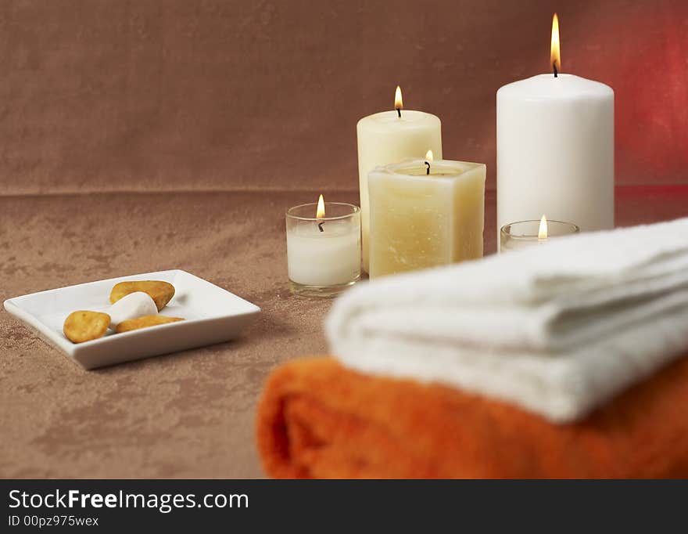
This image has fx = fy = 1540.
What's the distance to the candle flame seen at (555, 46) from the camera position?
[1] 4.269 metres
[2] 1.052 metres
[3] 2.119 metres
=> [2] 1.052 metres
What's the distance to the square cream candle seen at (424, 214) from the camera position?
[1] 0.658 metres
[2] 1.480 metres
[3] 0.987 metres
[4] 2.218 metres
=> [3] 0.987 metres
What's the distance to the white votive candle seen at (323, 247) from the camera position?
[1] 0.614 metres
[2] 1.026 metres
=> [2] 1.026 metres
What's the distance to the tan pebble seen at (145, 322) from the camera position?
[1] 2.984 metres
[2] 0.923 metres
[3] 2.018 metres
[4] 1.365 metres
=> [2] 0.923 metres
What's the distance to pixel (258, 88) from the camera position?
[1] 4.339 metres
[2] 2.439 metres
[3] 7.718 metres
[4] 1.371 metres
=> [4] 1.371 metres
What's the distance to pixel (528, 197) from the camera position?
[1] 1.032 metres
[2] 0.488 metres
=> [1] 1.032 metres
